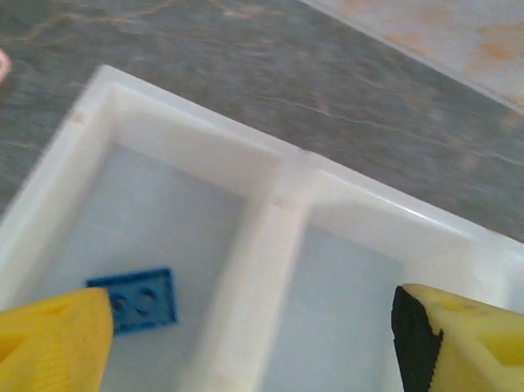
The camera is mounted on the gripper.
The gap between the jaw tips and the containers near column 270, row 205 is about 125 mm.
